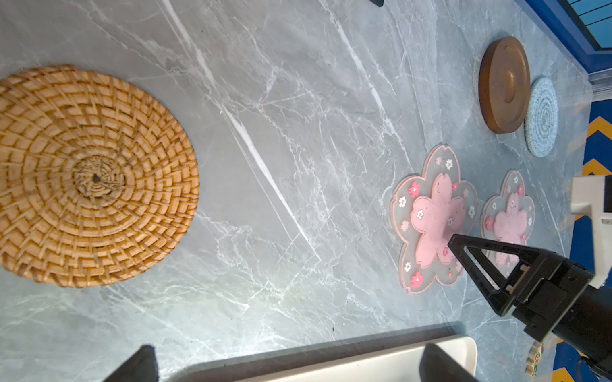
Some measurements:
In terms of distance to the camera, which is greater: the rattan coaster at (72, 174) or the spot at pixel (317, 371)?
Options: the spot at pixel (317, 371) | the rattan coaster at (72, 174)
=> the spot at pixel (317, 371)
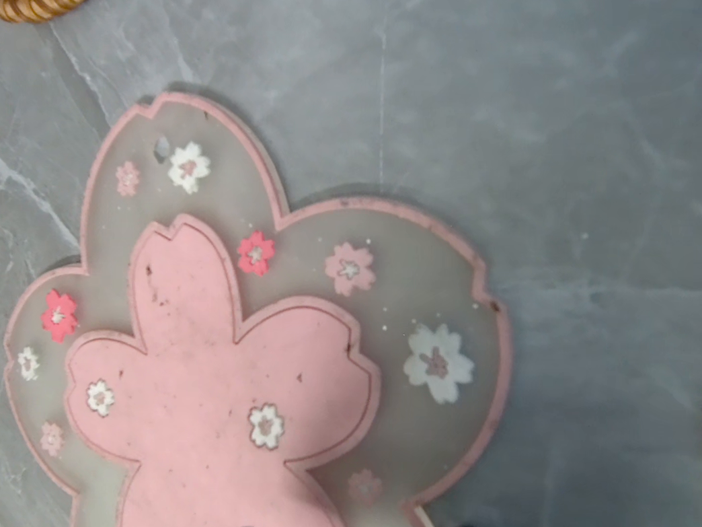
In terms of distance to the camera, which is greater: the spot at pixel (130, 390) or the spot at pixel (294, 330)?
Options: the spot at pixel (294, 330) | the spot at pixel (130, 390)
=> the spot at pixel (130, 390)
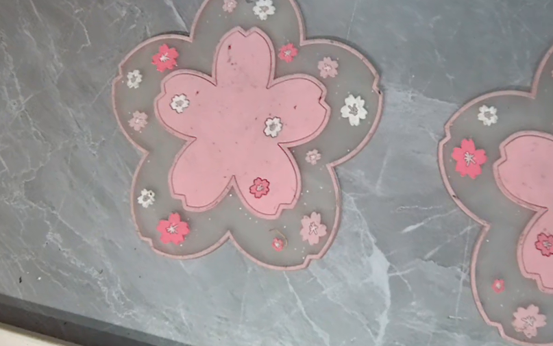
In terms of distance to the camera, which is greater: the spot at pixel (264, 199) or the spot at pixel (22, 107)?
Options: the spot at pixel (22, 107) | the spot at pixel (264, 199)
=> the spot at pixel (22, 107)
